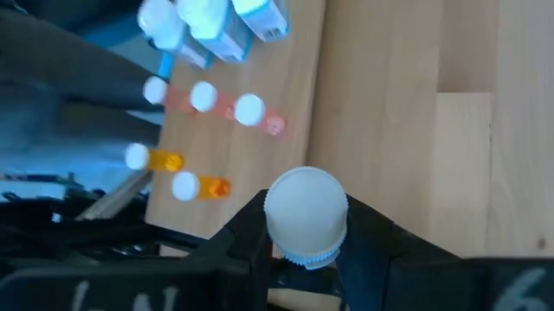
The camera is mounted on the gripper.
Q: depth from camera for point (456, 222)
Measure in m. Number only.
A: 0.229
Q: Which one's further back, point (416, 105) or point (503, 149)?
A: point (416, 105)
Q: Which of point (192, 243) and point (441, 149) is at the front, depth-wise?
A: point (441, 149)
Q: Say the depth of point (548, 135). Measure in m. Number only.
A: 0.213
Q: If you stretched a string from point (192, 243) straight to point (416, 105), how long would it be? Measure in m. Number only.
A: 0.265
